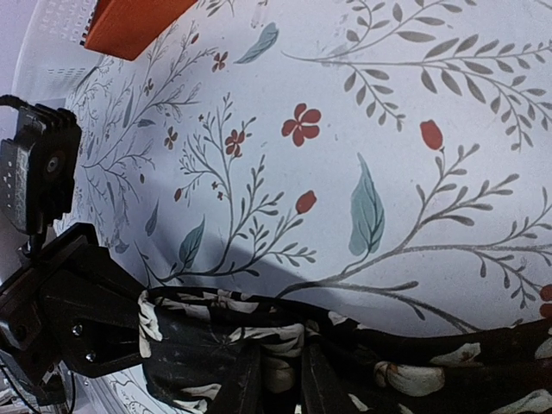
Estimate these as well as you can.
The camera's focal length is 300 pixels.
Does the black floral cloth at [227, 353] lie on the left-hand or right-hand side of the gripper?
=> left
